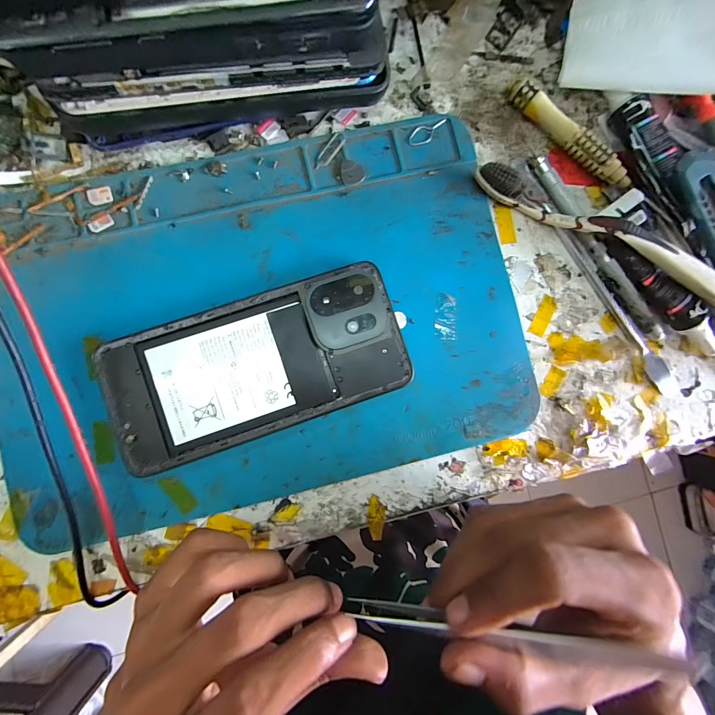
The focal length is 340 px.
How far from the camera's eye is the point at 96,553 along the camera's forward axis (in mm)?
185

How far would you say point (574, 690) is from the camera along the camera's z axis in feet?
0.412

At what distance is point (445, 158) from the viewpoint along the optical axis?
0.205 meters

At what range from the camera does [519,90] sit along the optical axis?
201 mm

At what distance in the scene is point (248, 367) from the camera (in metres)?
0.184

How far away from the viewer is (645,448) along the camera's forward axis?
20.5 cm

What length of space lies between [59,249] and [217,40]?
0.453ft

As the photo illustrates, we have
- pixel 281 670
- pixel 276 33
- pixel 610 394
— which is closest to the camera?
pixel 281 670

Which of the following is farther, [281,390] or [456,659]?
[281,390]

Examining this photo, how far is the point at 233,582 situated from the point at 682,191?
1.000 feet

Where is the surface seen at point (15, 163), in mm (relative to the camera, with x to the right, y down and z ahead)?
(-189, -107, 186)

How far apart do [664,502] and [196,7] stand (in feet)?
5.067

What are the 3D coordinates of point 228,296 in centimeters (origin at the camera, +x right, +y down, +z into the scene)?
(-7.6, -3.6, 19.7)

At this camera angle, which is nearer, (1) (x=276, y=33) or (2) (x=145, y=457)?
(1) (x=276, y=33)

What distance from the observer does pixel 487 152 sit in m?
0.209

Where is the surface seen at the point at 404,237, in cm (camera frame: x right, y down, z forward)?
(2.8, -7.2, 20.1)

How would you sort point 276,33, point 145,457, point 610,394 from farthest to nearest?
point 610,394
point 145,457
point 276,33

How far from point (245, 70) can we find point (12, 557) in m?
0.275

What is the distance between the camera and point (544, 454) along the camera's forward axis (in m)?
0.200

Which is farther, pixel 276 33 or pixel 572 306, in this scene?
pixel 572 306

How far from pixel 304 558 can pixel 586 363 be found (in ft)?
1.043

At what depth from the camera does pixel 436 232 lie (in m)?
0.203

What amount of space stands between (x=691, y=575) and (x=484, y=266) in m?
1.482
